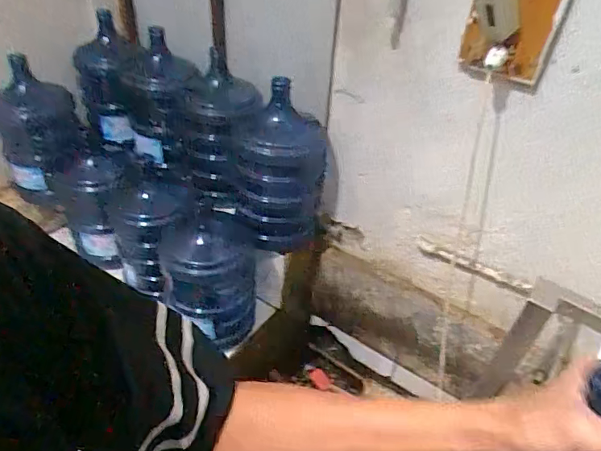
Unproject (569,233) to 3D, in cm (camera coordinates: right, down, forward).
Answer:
(65.4, 1.9, 114.9)

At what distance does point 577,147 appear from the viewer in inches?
41.22

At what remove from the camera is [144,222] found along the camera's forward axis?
136.3 centimetres

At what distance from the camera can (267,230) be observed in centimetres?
138.9

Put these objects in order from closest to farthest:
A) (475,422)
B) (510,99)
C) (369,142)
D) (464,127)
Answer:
(475,422)
(510,99)
(464,127)
(369,142)

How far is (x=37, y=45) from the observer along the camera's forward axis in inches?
60.42

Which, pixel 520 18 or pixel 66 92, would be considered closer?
pixel 520 18

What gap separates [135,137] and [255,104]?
50.8 cm

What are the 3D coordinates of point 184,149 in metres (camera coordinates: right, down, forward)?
(-0.389, -0.254, 1.576)

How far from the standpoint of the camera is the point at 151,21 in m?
1.561

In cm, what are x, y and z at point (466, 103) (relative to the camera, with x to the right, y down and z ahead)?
(39.1, -28.7, 111.0)

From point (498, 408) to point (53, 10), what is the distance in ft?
5.575

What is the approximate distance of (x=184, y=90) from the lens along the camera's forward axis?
1.539 metres

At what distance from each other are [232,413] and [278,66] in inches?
44.30

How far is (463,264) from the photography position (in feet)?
4.280

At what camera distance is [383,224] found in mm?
1422

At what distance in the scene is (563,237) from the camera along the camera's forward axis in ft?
3.802

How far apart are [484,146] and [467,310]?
49.2cm

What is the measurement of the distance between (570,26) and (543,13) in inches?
2.30

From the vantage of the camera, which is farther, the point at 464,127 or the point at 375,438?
the point at 464,127

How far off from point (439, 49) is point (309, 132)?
0.463 meters

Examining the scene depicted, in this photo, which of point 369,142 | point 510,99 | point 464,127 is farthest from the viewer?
point 369,142

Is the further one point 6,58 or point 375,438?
point 6,58
